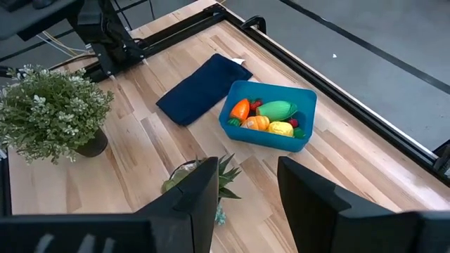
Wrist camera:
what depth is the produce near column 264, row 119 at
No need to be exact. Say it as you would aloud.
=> forty-eight centimetres
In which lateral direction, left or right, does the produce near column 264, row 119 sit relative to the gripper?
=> right
